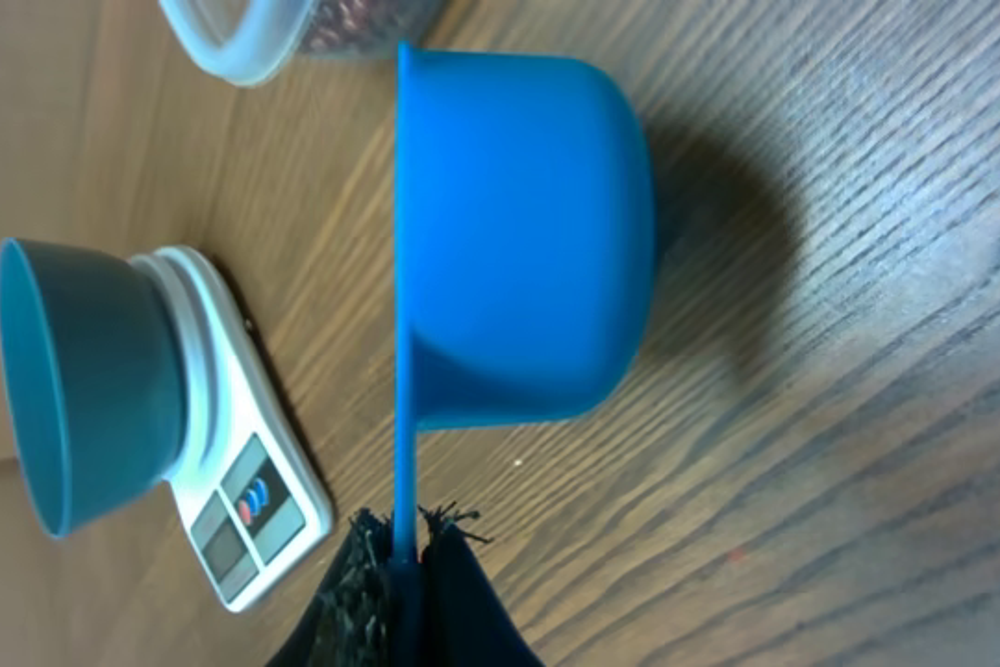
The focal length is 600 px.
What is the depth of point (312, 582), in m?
0.33
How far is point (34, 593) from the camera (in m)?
0.95
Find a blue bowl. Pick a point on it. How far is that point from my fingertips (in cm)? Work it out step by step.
Where the fingertips would meet: pixel (421, 552), depth: about 9.5 cm
Blue bowl: pixel (87, 345), depth: about 28.0 cm
Forward = object depth - fingertip depth = 28.0 - 9.5 = 18.5 cm
Right of the fingertips: about -15.7 cm
Down from the fingertips: about -2.8 cm
Total distance = sqrt(forward^2 + right^2 + down^2) = sqrt(18.5^2 + (-15.7)^2 + (-2.8)^2) = 24.4 cm
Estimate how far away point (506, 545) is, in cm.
22.0
